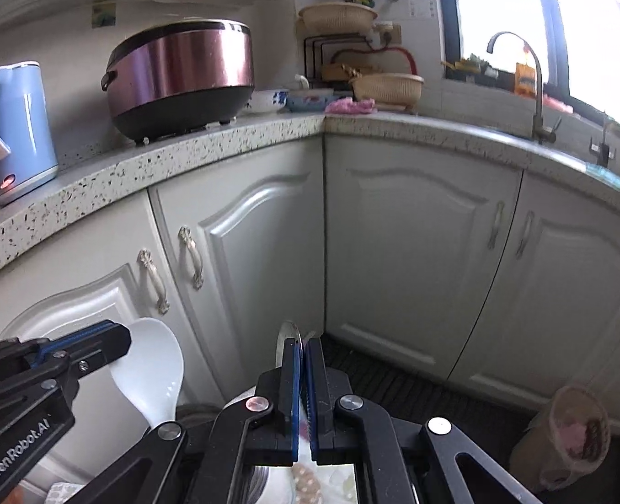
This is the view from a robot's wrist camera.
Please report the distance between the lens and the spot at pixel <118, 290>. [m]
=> 0.309
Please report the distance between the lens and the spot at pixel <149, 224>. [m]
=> 0.331
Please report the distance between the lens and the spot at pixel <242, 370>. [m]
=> 0.604
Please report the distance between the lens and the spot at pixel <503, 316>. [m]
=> 0.568
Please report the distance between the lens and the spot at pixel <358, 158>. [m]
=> 0.619
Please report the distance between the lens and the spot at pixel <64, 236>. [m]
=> 0.227
